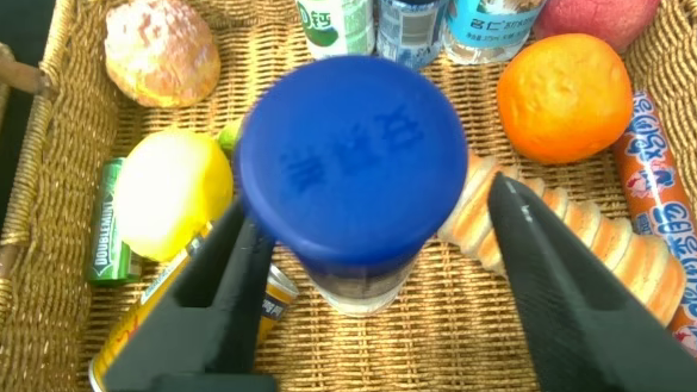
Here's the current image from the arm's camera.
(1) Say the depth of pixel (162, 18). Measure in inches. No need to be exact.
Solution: 10 inches
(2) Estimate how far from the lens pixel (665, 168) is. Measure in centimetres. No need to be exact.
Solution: 23 centimetres
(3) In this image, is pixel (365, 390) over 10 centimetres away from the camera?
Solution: yes
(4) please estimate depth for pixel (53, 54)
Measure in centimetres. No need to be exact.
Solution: 24 centimetres
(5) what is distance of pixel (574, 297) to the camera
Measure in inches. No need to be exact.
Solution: 3 inches
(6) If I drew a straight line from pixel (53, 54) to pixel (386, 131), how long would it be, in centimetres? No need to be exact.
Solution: 26 centimetres
